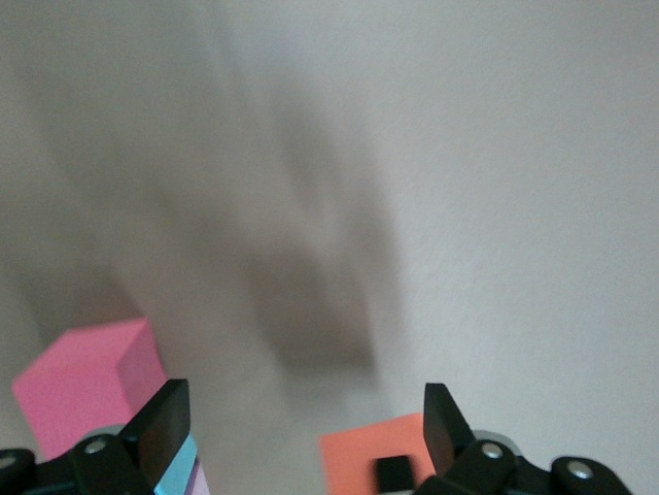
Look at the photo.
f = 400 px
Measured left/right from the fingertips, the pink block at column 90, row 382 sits 12.8 cm left.
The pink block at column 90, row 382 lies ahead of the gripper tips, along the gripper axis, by 6.0 cm.
